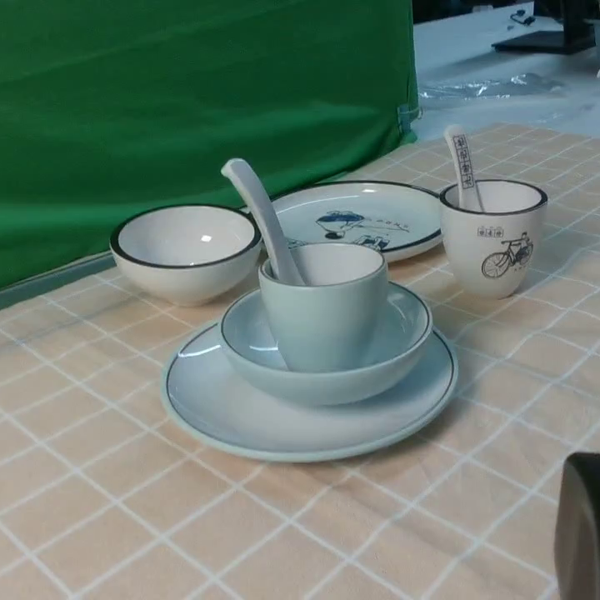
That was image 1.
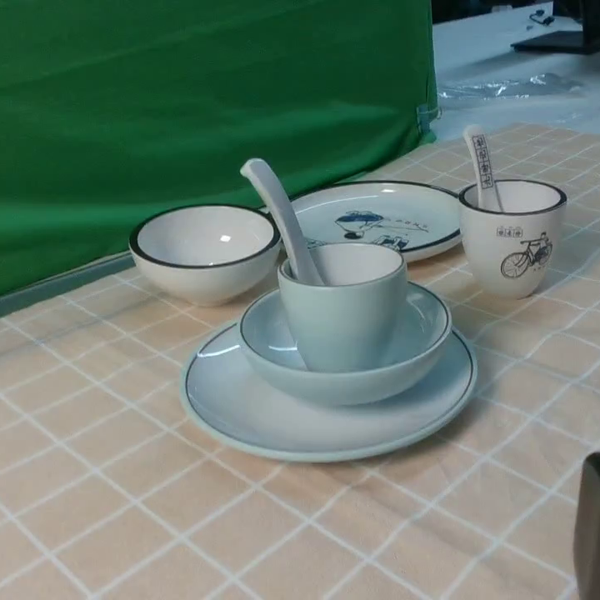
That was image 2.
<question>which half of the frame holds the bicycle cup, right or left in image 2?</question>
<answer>Right.</answer>
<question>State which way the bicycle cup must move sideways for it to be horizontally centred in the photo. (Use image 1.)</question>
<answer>Left.</answer>
